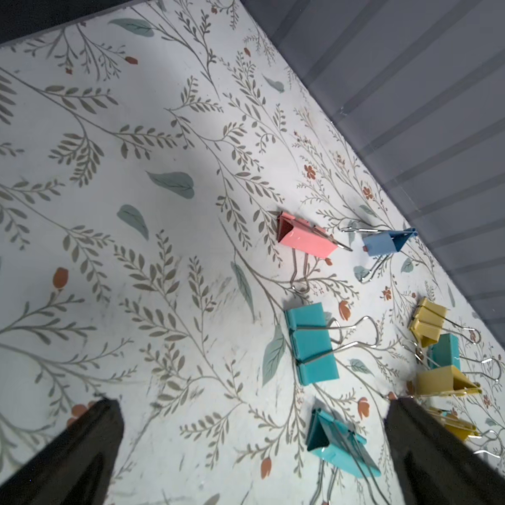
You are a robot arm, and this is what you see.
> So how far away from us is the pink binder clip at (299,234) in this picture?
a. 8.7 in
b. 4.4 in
a.
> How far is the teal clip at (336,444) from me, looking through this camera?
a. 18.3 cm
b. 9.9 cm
a.
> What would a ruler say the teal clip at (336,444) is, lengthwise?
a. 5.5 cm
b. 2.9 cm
a.
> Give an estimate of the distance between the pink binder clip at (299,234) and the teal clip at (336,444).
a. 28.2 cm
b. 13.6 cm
b.
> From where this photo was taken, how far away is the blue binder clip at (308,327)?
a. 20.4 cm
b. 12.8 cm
a.
